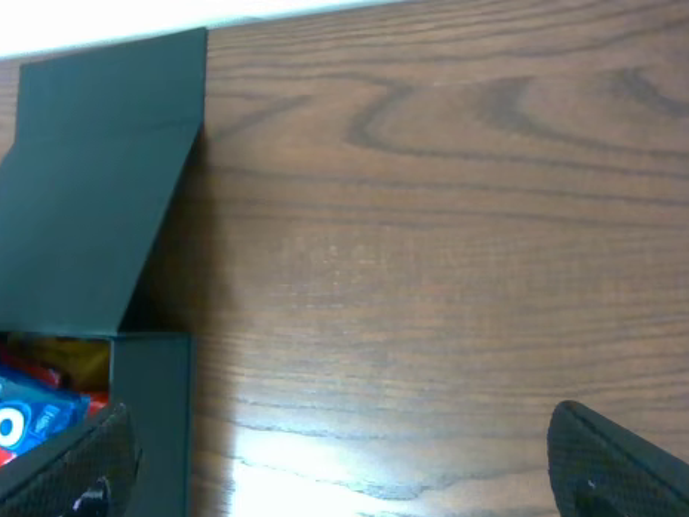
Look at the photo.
Do we move right or left to line up with the lid at x=40, y=259? left
What is the depth gap between the gripper fingertips and the lid at x=40, y=259, along the approach direction only? (Unit: inches) 9.3 in
